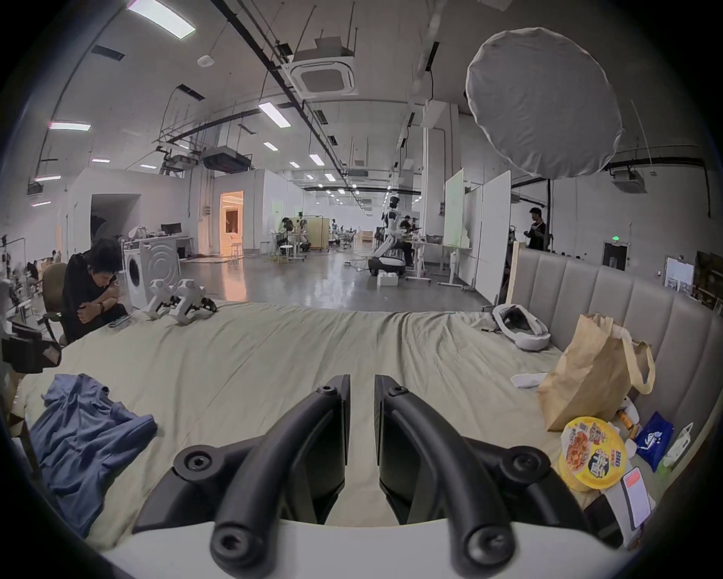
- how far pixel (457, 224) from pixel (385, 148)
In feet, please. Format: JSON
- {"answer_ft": 15.8}
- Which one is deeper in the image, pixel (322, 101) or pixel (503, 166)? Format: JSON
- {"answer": "pixel (503, 166)"}
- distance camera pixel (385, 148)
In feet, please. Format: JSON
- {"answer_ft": 20.9}
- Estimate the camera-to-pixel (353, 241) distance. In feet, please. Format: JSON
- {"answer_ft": 21.9}
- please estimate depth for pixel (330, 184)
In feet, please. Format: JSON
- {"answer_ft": 22.0}
